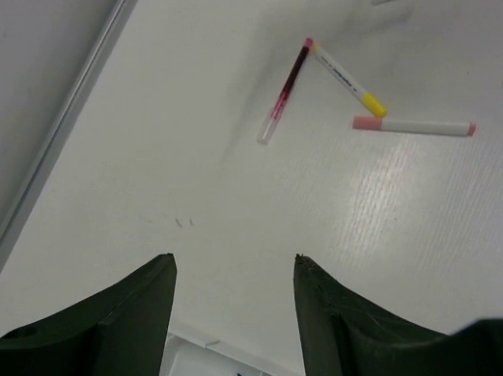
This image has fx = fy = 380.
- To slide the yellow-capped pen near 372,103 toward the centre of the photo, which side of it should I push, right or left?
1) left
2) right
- 2
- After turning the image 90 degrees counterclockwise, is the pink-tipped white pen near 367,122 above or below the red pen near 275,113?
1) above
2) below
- 1
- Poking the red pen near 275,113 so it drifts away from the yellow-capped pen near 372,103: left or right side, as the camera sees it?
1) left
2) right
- 2
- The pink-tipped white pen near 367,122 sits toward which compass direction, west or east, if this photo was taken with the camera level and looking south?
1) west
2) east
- 1
